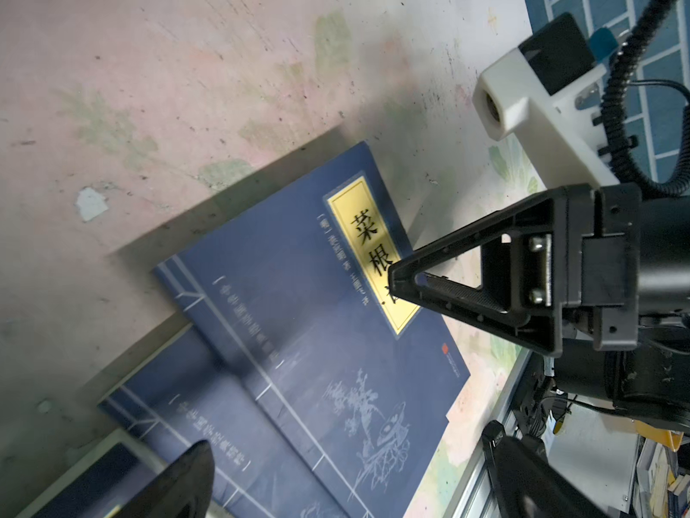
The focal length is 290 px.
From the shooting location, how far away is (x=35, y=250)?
4.34 inches

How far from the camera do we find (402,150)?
235 mm

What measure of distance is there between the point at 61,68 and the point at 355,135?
0.145 meters

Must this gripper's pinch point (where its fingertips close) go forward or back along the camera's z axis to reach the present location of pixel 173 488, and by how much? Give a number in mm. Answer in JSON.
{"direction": "back", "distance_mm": 21}

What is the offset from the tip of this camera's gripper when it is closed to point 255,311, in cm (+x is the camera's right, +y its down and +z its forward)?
(-4.1, -3.6, 3.9)

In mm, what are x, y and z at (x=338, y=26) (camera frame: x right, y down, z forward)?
(-4, -144, 207)

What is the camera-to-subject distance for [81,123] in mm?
123

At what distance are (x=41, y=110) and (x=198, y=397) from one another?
11.9 cm

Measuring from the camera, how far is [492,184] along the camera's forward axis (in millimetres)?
319

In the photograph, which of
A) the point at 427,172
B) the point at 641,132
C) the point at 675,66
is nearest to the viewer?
the point at 427,172

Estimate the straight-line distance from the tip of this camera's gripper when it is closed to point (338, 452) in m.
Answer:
0.074

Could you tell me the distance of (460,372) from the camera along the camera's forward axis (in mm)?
228

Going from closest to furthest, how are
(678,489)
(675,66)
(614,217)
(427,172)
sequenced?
1. (614,217)
2. (427,172)
3. (675,66)
4. (678,489)

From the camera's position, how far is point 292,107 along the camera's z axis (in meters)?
0.180

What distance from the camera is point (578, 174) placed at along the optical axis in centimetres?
13.9

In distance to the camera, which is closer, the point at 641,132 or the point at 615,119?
the point at 615,119

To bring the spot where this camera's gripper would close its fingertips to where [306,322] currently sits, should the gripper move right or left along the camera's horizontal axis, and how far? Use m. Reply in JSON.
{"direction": "left", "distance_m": 0.021}

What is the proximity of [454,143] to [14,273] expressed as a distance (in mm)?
300

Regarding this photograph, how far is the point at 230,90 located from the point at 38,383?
0.471ft

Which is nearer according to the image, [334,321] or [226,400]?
[226,400]

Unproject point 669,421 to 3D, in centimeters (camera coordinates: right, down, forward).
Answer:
(28.3, 13.1, 23.3)

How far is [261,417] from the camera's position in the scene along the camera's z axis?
0.139 metres

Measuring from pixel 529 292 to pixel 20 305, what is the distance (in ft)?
0.647

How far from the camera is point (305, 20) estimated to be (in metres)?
0.192

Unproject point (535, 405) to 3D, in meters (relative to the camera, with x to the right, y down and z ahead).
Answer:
(0.216, 0.156, 0.310)

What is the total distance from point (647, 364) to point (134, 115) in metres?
0.430
